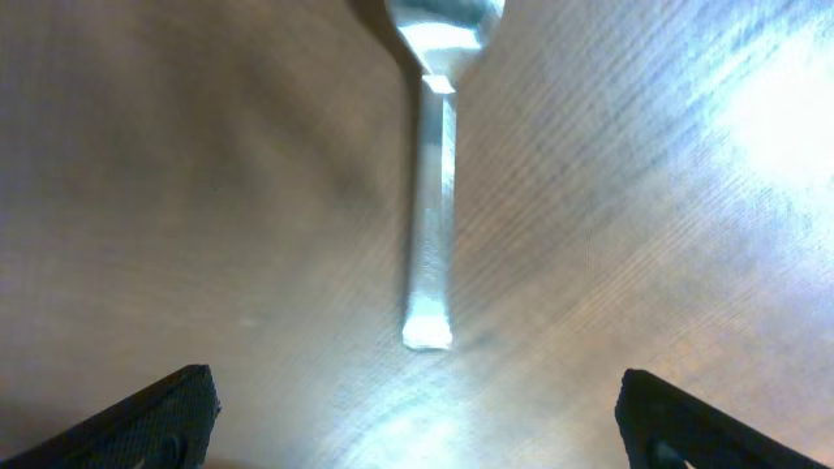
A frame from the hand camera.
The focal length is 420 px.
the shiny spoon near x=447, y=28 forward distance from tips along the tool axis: 5.5 cm.
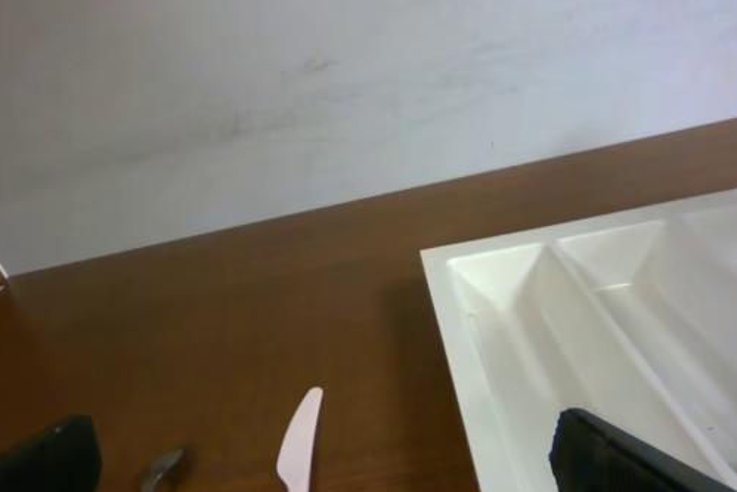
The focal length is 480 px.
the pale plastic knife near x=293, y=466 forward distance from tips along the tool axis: 13.7 cm.
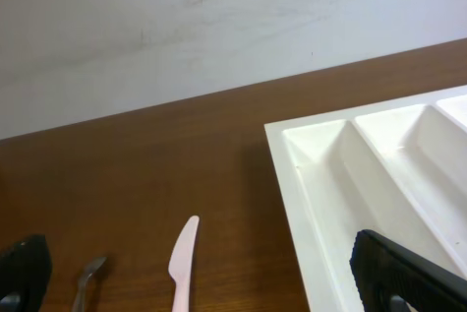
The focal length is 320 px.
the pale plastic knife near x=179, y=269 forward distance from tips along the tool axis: 13.5 cm.
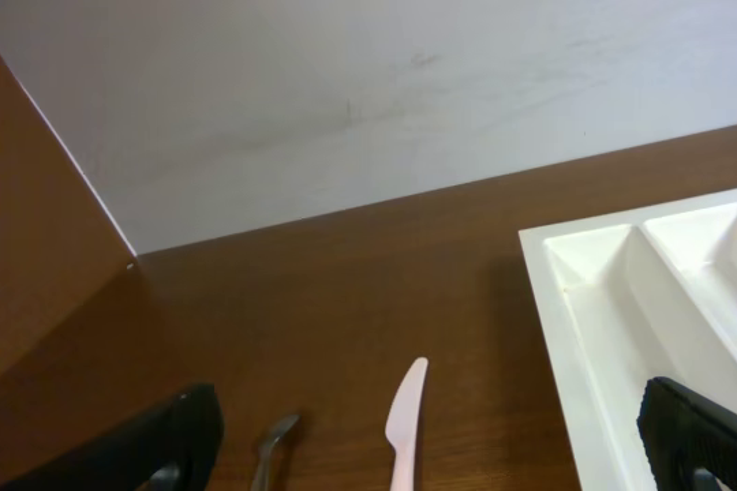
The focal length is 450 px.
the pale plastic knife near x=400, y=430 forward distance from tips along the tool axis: 13.6 cm.
